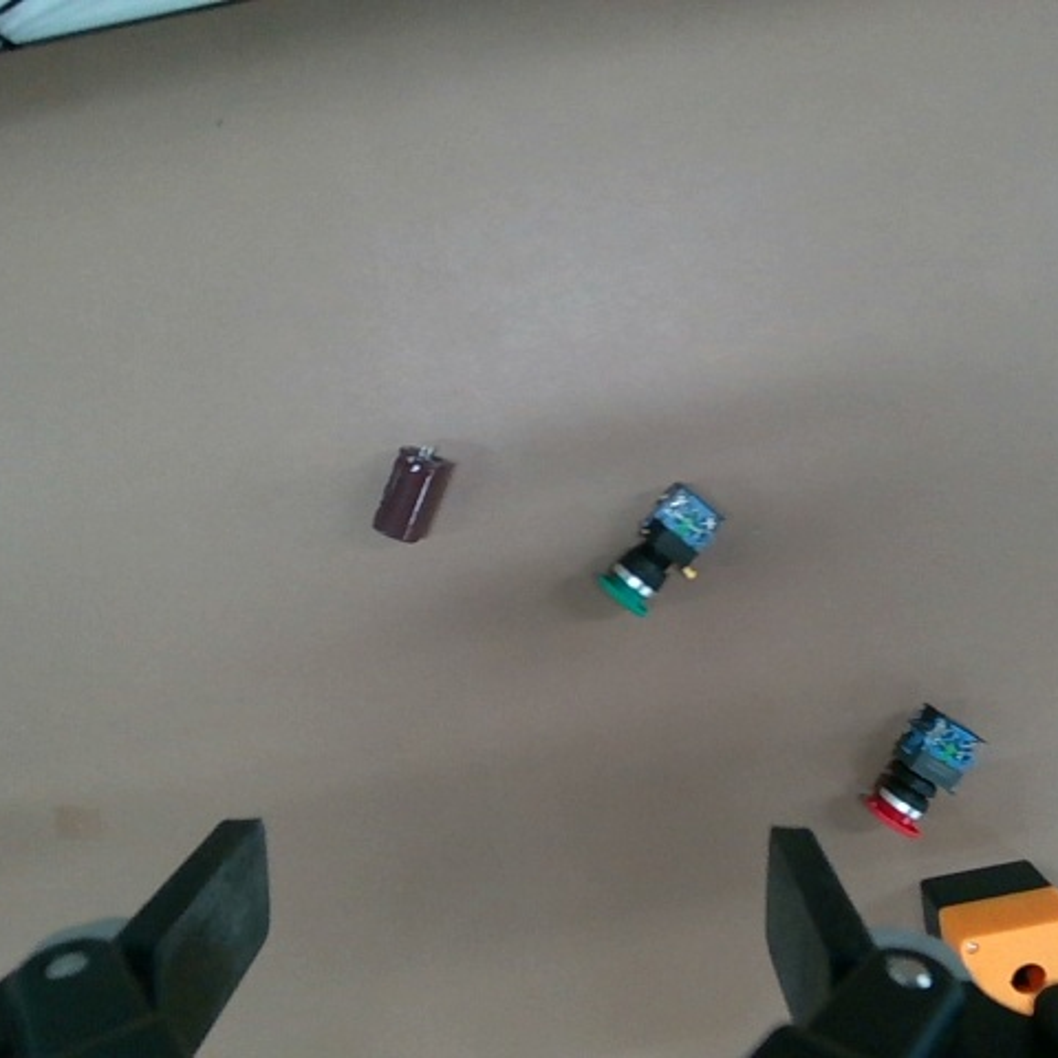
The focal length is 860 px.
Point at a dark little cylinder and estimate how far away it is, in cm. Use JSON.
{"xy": [422, 472], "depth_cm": 49.4}
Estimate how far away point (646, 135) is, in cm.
48.4
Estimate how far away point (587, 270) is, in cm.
49.8
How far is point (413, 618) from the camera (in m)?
0.54
